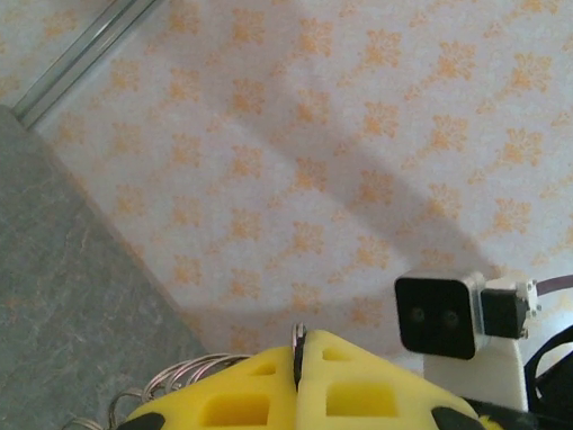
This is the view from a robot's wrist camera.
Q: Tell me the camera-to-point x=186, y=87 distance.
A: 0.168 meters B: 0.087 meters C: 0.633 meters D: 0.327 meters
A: C
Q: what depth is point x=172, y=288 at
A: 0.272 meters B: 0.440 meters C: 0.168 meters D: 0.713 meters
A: D
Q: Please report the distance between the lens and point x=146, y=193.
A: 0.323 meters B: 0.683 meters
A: B
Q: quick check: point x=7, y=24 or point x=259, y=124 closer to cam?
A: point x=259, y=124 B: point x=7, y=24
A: B
